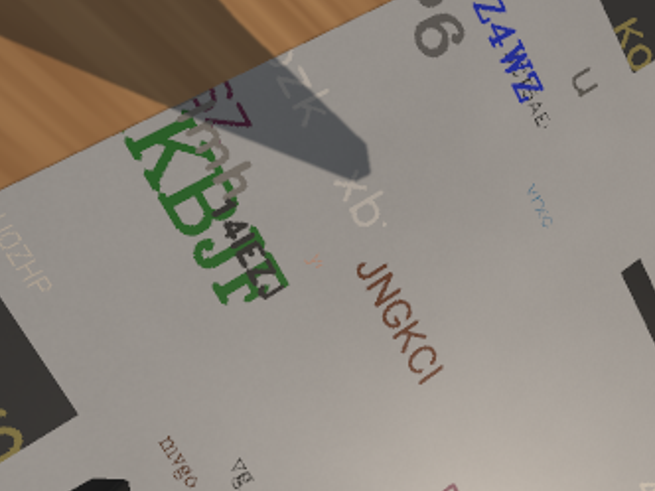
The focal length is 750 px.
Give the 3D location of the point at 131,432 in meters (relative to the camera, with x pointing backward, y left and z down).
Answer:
(-0.139, 0.033, 0.032)

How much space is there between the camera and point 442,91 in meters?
0.15

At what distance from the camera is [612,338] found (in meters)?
0.17

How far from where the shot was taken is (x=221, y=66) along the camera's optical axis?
14.0 centimetres

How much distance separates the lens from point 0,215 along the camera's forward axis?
132mm

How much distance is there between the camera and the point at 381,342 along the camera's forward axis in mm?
150

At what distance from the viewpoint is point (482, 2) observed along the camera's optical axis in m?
0.15

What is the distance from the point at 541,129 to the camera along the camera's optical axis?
15.8 centimetres

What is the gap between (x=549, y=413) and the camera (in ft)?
0.53

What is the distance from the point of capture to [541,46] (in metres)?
0.16
